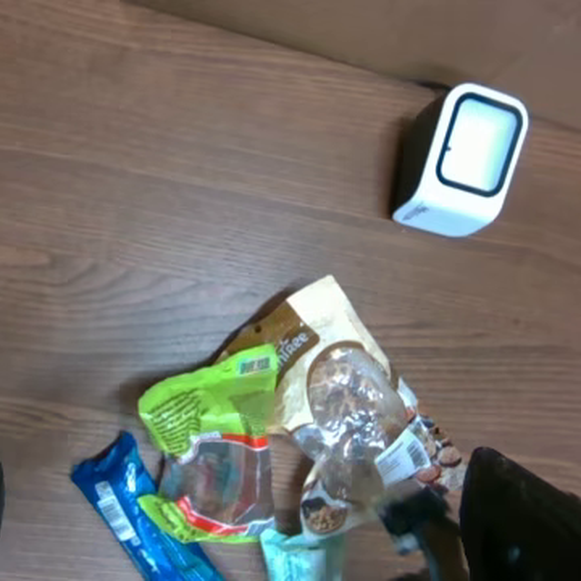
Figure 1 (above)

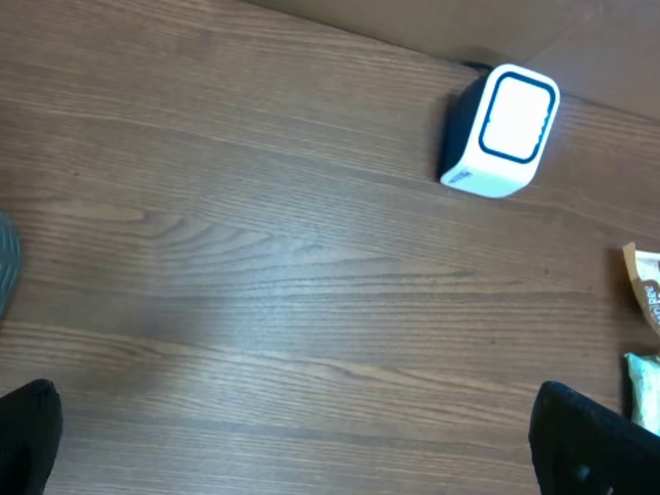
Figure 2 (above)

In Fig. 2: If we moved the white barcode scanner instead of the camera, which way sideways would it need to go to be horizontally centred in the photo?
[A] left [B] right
A
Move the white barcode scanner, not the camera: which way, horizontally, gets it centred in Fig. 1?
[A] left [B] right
A
